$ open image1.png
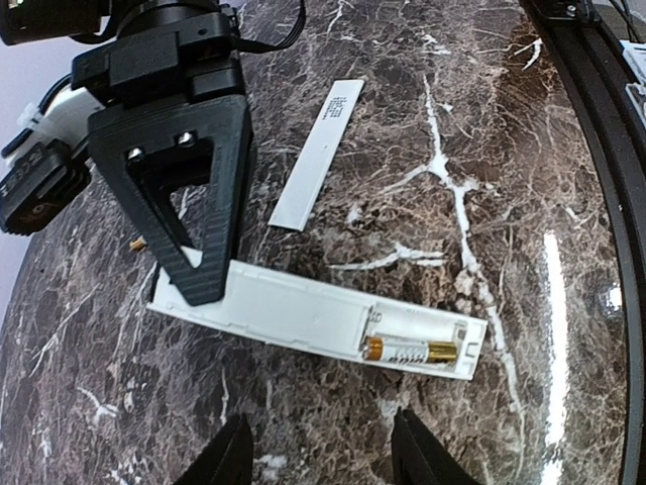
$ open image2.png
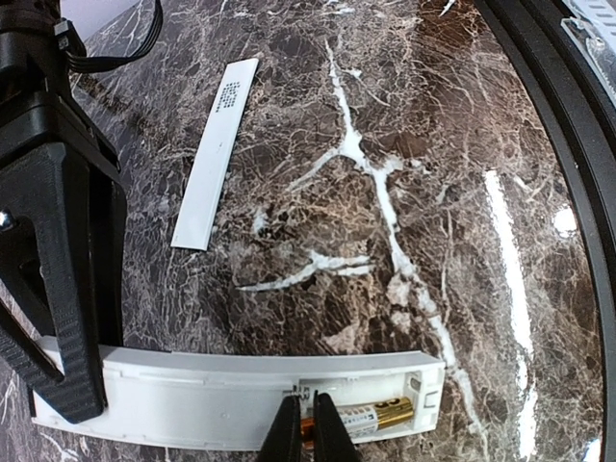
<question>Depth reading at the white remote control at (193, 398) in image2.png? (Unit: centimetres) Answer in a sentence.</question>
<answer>The white remote control at (193, 398) in image2.png lies at roughly 8.8 centimetres from the camera.</answer>
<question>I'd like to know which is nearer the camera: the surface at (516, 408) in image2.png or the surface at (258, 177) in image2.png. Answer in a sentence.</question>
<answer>For the surface at (516, 408) in image2.png versus the surface at (258, 177) in image2.png, closer to the camera is the surface at (516, 408) in image2.png.</answer>
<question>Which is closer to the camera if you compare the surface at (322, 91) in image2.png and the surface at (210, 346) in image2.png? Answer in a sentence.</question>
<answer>Comparing the surface at (322, 91) in image2.png and the surface at (210, 346) in image2.png, the smaller distance from the camera belongs to the surface at (210, 346) in image2.png.</answer>
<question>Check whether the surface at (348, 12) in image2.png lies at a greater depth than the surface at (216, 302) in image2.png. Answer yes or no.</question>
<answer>Yes.</answer>
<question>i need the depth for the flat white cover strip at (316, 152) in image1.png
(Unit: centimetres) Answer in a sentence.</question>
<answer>The z-distance from the camera to the flat white cover strip at (316, 152) in image1.png is 26.1 centimetres.</answer>
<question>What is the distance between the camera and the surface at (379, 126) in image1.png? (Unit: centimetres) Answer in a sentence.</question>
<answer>The surface at (379, 126) in image1.png sits 25.4 centimetres from the camera.</answer>
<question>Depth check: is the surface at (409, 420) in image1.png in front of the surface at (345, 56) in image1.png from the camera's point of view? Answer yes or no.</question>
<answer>Yes.</answer>
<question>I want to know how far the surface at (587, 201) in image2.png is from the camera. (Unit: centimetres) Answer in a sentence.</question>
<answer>The camera is separated from the surface at (587, 201) in image2.png by 12.2 centimetres.</answer>
